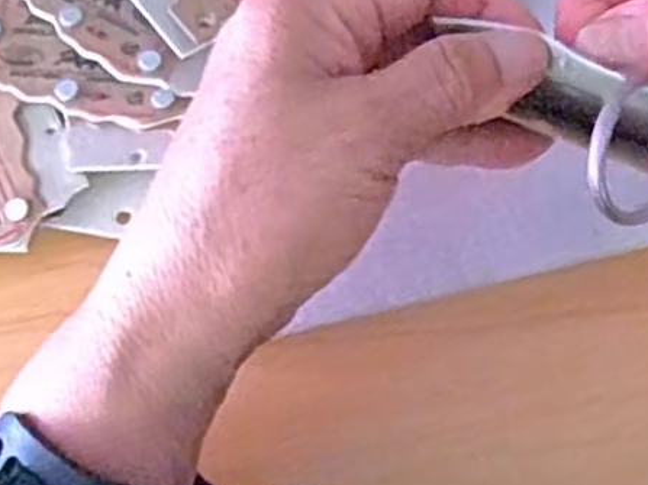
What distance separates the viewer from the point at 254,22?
0.226 m

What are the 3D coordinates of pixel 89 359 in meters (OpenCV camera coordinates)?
(-0.052, 0.026, 0.219)

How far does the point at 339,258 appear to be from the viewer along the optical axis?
0.224 m

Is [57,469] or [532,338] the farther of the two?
[532,338]

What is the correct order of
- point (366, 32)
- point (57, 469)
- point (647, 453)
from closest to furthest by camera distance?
point (57, 469) → point (366, 32) → point (647, 453)

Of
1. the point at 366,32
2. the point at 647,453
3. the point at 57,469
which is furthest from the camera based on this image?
the point at 647,453

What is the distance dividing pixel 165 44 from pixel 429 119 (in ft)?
0.360

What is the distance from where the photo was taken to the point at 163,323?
21.8cm

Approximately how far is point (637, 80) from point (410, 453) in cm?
12.8

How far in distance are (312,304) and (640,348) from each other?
0.328 feet

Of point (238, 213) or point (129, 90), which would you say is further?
point (129, 90)

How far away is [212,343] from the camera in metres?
0.221

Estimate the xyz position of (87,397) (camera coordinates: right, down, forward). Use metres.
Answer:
(-0.052, 0.034, 0.216)

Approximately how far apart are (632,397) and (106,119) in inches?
7.16

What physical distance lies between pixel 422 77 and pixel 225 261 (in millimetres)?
64

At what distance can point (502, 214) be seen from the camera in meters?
0.295

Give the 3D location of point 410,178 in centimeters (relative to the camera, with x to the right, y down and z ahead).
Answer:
(2.7, -2.0, 29.6)

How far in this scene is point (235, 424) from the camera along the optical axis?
0.285 m

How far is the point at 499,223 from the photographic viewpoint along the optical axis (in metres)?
0.294

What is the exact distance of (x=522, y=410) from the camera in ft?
0.947

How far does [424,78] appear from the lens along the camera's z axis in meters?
0.227

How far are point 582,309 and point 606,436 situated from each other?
0.126 feet

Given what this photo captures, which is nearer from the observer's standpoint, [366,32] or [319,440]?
[366,32]
